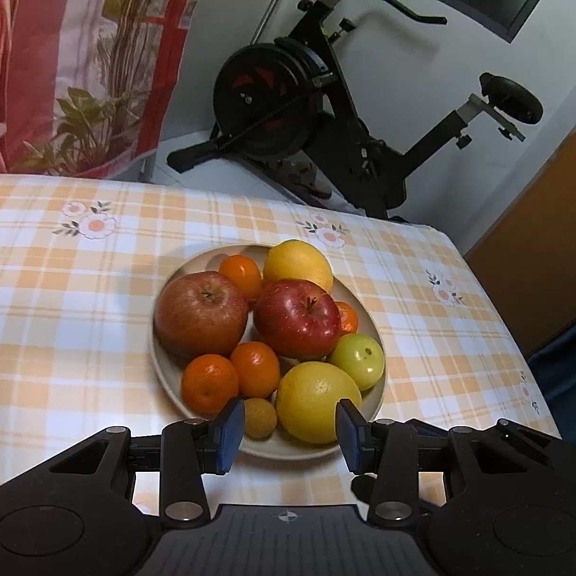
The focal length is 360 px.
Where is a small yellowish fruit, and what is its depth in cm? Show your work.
Location: (260, 416)
Edges: (261, 398), (261, 440)
Span in pixels = 440 - 398 = 42 px
True span ~ 2.9 cm
Distance = focal length * true span / span in pixels = 360 * 2.9 / 42 = 24.9 cm
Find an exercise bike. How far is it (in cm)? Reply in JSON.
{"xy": [297, 109], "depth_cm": 106.6}
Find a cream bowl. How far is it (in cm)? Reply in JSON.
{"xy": [375, 396], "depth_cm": 27.8}
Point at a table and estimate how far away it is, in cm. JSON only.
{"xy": [33, 295], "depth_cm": 23.8}
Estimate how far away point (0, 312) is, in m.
0.216
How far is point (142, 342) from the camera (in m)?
0.258
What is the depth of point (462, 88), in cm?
95.6
